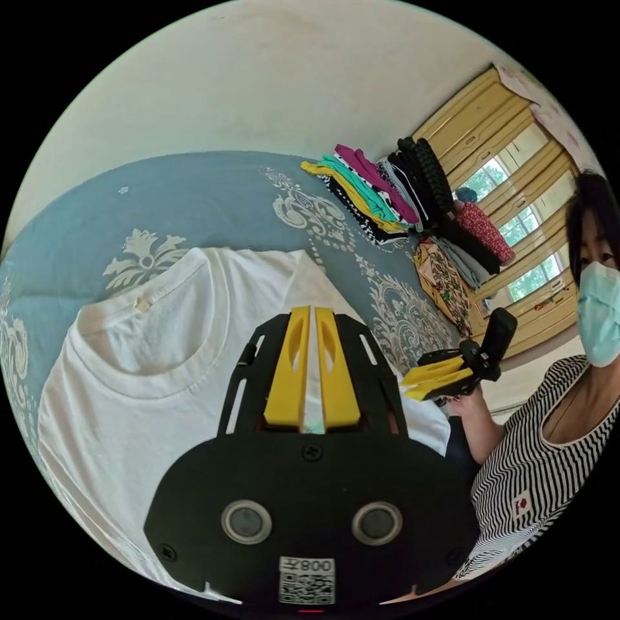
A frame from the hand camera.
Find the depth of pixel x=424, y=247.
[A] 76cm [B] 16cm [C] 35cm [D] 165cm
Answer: [A]
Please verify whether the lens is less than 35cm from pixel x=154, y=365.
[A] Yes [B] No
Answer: [A]
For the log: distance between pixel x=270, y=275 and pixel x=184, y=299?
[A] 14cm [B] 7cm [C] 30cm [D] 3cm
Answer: [A]
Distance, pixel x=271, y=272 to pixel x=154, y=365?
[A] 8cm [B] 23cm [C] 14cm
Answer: [B]
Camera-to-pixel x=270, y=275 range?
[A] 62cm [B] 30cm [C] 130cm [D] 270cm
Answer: [B]
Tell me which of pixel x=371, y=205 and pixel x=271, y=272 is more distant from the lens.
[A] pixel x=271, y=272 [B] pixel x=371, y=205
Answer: [B]
